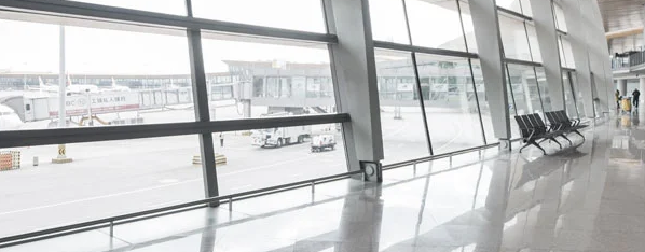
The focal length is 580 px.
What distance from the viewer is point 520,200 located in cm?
709

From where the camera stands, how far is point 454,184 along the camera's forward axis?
8.38 meters

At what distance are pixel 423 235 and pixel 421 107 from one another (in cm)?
581

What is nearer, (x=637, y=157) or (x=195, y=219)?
(x=195, y=219)

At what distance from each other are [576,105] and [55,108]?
24.8 m

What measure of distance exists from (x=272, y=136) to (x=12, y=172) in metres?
3.44

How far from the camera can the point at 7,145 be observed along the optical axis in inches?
181

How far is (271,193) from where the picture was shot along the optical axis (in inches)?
284

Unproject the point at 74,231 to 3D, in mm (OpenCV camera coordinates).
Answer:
(-2205, 934, 5084)

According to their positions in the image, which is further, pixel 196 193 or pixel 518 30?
pixel 518 30

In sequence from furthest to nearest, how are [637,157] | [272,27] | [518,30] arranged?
1. [518,30]
2. [637,157]
3. [272,27]

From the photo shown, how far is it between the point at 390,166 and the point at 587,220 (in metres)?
3.89

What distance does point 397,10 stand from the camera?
434 inches

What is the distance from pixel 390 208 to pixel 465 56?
6913mm

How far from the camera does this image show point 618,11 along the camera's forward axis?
4291 cm

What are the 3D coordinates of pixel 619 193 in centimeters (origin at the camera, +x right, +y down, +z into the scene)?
(376, 84, 763)

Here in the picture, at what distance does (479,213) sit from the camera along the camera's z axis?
6.28 m

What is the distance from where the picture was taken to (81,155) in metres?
5.85

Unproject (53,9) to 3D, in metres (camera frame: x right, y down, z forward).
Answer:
(-2.36, -1.03, 4.91)

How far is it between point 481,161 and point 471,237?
641cm

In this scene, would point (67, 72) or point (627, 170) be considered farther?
point (627, 170)

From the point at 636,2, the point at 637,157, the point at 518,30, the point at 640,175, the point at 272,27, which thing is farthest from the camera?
the point at 636,2

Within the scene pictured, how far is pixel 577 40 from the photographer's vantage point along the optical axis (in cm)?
2388
